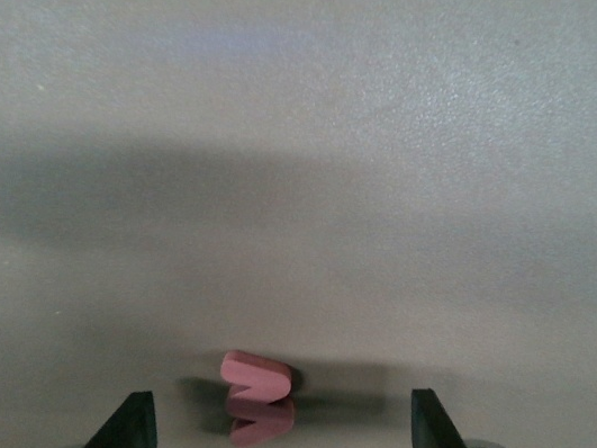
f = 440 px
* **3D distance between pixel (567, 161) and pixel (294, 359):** 5 inches
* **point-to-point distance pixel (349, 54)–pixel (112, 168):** 3 inches
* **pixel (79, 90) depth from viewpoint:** 6 inches
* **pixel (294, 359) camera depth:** 6 inches
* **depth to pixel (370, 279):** 6 inches
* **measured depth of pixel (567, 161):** 6 inches
